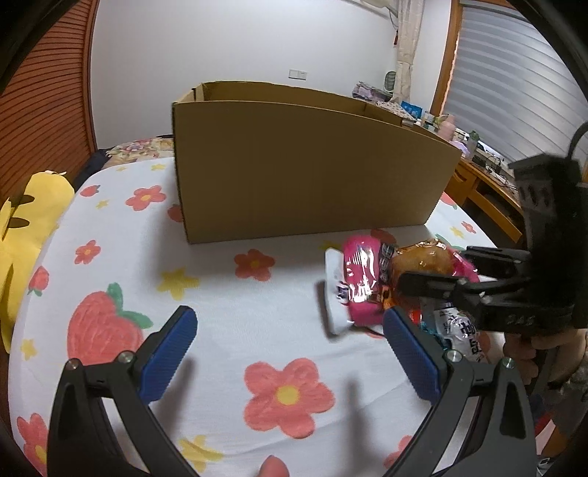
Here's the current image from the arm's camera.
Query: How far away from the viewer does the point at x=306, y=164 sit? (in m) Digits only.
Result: 0.165
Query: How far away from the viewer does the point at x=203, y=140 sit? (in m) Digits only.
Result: 0.128
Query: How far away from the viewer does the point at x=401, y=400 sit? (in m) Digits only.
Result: 0.113
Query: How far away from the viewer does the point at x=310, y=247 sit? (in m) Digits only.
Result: 0.212
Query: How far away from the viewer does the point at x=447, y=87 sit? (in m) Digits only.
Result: 1.248
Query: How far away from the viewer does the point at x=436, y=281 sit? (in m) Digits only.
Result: 0.134
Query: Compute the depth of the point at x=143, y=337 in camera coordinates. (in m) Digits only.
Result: 0.118
